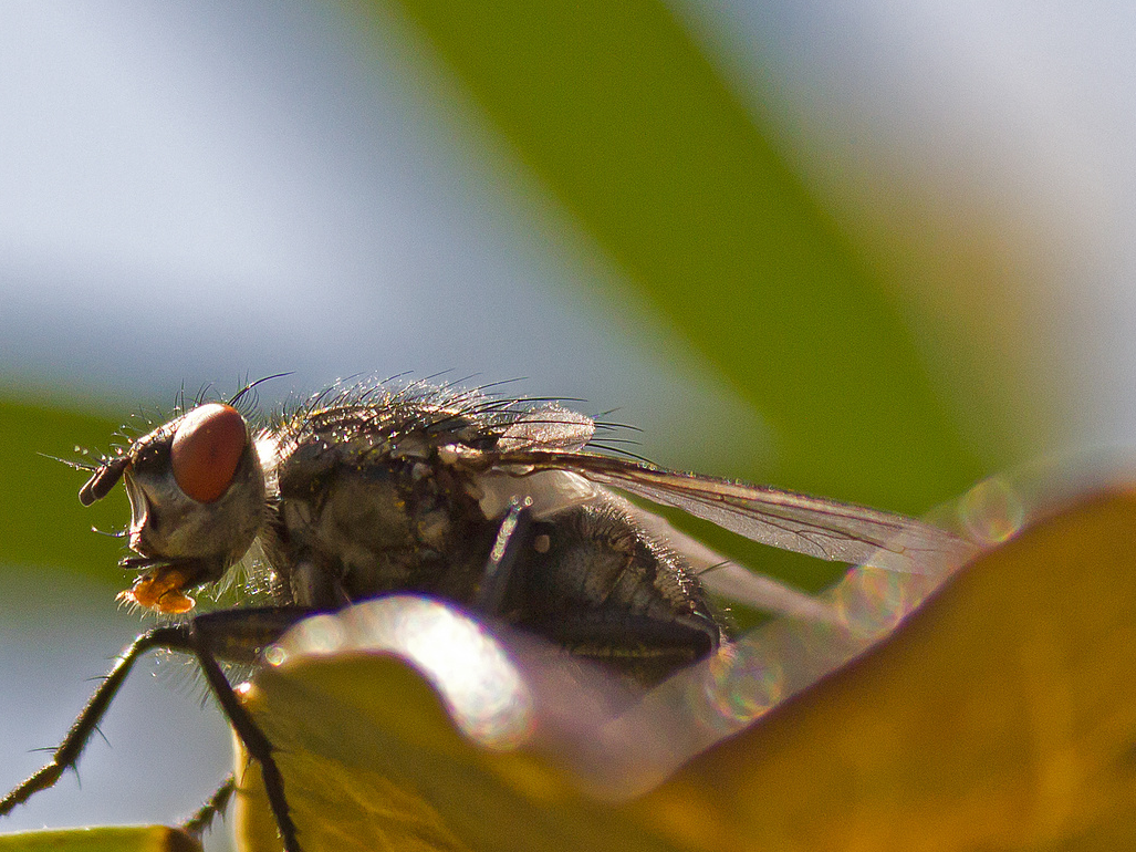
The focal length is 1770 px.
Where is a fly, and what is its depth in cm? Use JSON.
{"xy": [444, 543], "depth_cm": 2.5}
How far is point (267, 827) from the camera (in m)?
0.019
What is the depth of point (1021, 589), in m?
0.014
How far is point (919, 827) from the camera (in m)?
0.014
